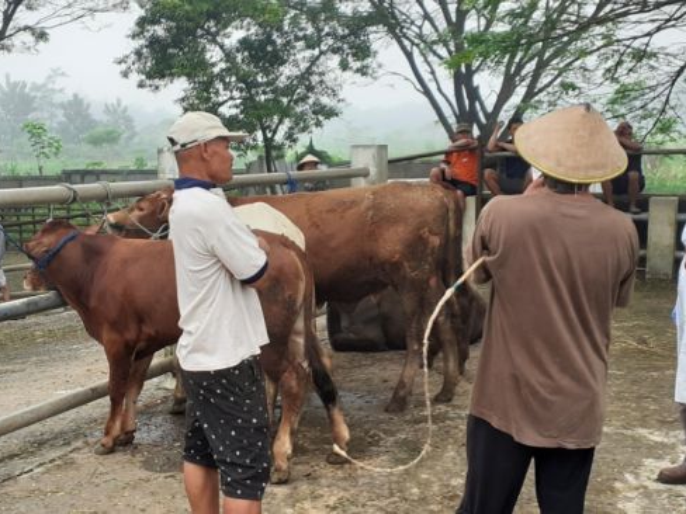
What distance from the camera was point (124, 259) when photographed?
458 cm

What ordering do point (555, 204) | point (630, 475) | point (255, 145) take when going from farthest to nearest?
1. point (255, 145)
2. point (630, 475)
3. point (555, 204)

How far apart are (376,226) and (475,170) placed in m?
5.46

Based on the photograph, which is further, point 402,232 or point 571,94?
point 571,94

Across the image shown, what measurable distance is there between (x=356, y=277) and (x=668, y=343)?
10.4 feet

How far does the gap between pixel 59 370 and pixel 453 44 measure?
1536 cm

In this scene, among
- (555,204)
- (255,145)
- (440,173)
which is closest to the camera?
(555,204)

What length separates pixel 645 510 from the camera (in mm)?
3959

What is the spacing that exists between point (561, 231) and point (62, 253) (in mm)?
2829

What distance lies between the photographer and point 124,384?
4.64 metres

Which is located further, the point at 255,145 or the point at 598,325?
the point at 255,145

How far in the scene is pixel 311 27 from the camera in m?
20.9

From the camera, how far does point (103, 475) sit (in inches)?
171

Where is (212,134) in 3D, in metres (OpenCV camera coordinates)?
(-0.45, -0.43, 3.14)

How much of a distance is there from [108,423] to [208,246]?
1.99 meters

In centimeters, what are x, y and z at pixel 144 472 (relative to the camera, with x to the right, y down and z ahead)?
(-97, 106, 439)

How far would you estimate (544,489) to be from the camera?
2.91 metres

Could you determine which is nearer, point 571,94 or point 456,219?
point 456,219

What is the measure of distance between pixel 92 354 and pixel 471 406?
18.0ft

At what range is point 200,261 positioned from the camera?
3.09 metres

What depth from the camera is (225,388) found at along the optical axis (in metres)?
3.13

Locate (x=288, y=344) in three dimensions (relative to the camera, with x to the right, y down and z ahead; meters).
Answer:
(-0.27, 0.44, 4.49)

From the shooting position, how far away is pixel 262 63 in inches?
811
